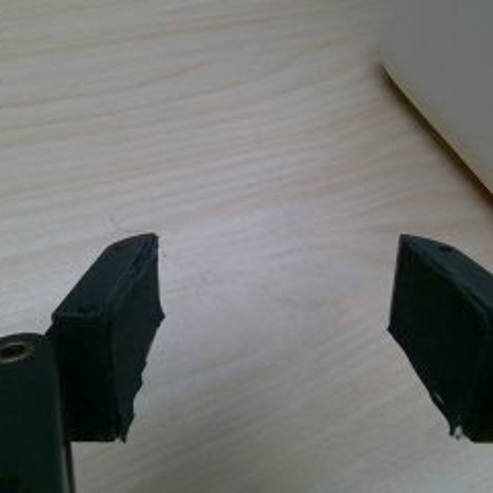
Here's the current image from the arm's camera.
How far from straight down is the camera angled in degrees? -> 34°
